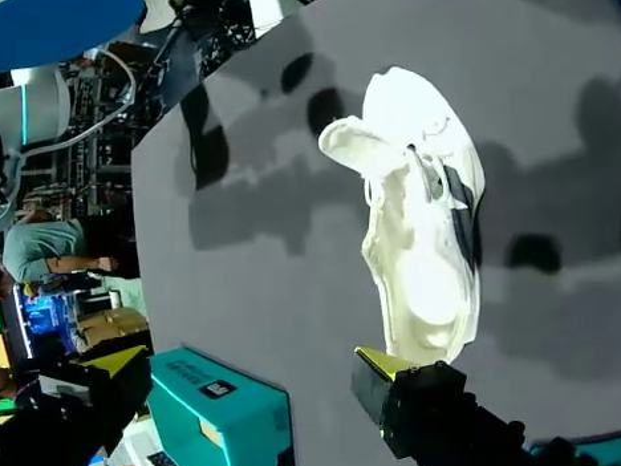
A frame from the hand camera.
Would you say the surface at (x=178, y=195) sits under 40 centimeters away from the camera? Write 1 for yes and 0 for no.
0
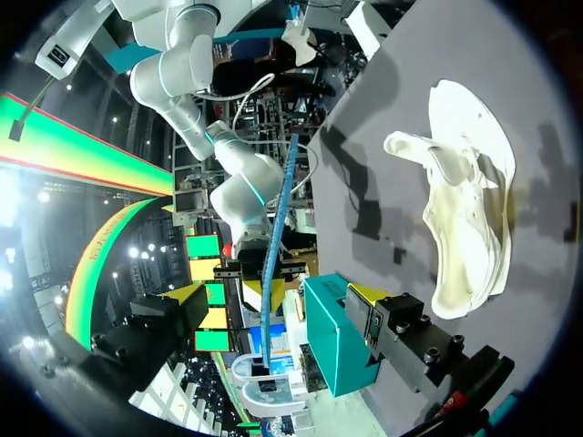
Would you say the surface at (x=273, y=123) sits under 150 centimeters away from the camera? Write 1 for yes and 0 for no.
0
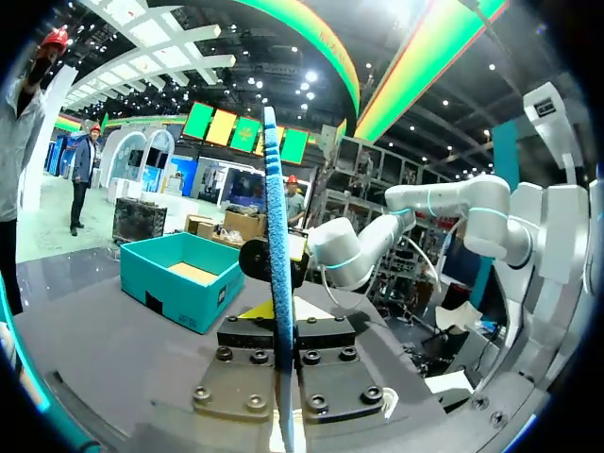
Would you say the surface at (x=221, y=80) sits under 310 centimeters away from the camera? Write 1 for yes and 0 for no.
0
